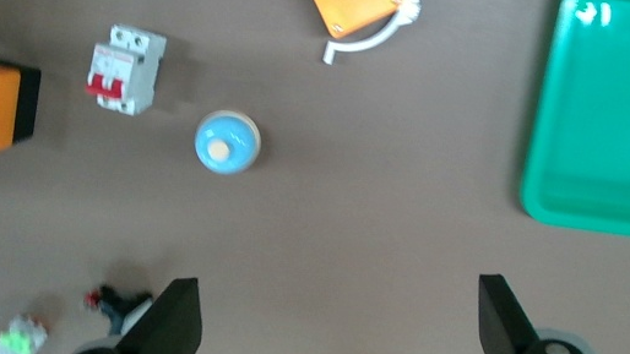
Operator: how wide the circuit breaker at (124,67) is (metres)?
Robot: 0.062 metres.
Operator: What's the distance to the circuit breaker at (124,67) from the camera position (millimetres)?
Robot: 424 millimetres.
